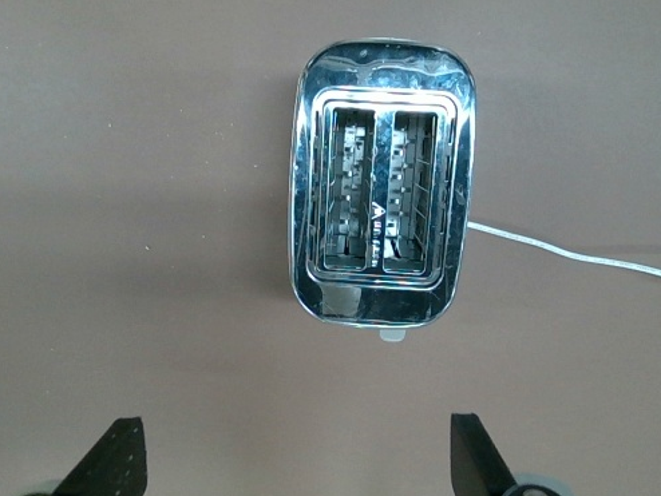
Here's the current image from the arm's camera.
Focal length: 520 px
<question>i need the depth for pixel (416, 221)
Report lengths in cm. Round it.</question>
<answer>Roughly 52 cm from the viewpoint.</answer>
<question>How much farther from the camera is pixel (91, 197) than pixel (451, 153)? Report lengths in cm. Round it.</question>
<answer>It's 20 cm farther away.</answer>
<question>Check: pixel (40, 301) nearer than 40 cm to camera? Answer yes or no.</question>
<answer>no</answer>
